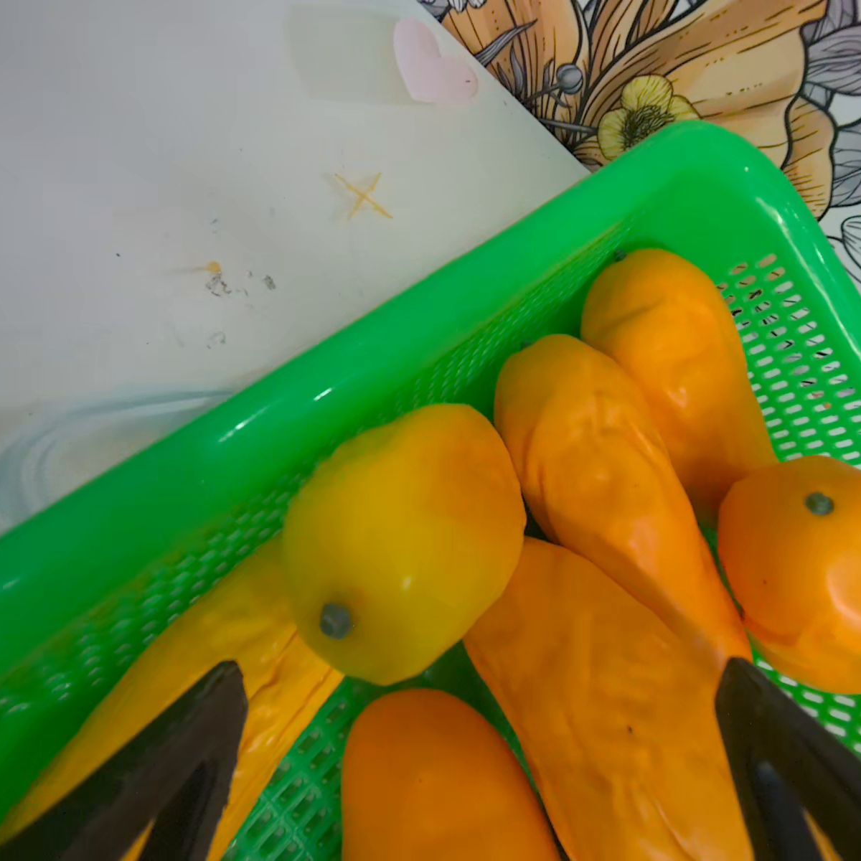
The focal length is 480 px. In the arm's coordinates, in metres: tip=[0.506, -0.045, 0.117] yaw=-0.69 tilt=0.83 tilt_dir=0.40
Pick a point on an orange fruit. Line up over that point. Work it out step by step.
Orange fruit: at (595, 714)
Going straight down, the gripper lands at: (364, 618)
Offset right in the image ≈ 0.043 m
Offset up in the image ≈ -0.016 m
Image right, in the arm's axes = (cos(yaw), sin(yaw)) = (cos(-0.69), sin(-0.69)) = (0.771, -0.637)
Image up, in the arm's axes = (-sin(yaw), cos(yaw)) = (0.637, 0.771)
Move = offset right * image right + offset up * image up = 0.043 * (0.771, -0.637) + (-0.016) * (0.637, 0.771) = (0.023, -0.040) m
Target = tip + move = (0.506, -0.045) + (0.023, -0.040) = (0.529, -0.085) m
Distance to move = sqrt(0.023^2 + (-0.040)^2) = 0.046 m
Lined up before the move (within 0.02 m)? 0.046 >= 0.02, so no
